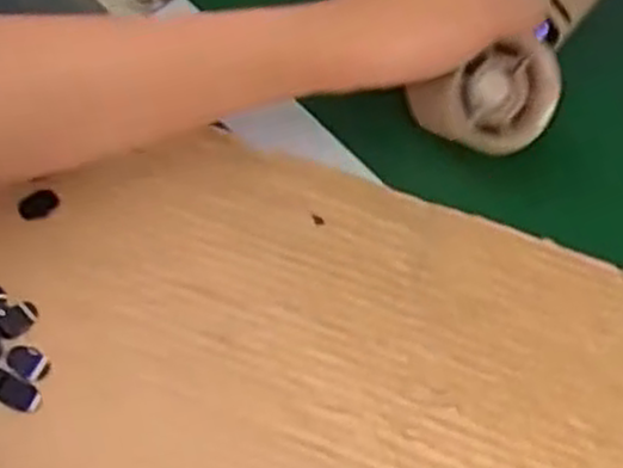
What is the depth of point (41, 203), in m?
0.45
